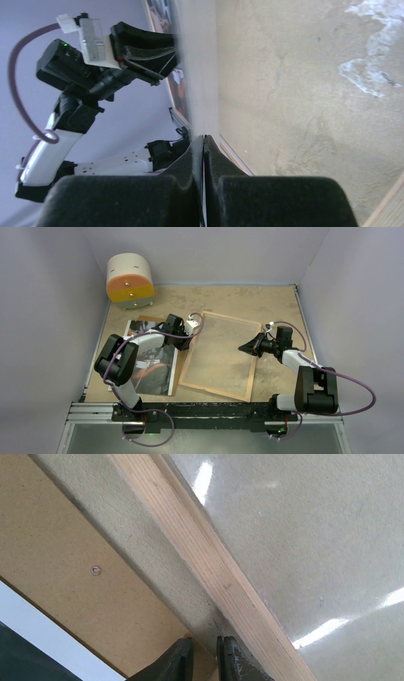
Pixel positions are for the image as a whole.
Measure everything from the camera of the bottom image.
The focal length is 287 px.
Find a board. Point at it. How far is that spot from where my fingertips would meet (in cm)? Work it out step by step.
Where the fingertips would meet: pixel (206, 643), depth ≈ 14.8 cm
Board: pixel (35, 533), depth ≈ 13.3 cm
Forward = object depth - fingertip depth = 13.3 - 14.8 = -1.5 cm
Right of the fingertips ≈ -8.0 cm
Down from the fingertips ≈ -5.4 cm
Total distance = √(forward² + right² + down²) = √((-1.5)² + (-8.0)² + (-5.4)²) = 9.8 cm
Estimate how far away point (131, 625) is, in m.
0.15
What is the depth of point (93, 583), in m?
0.14
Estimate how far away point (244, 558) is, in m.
0.15
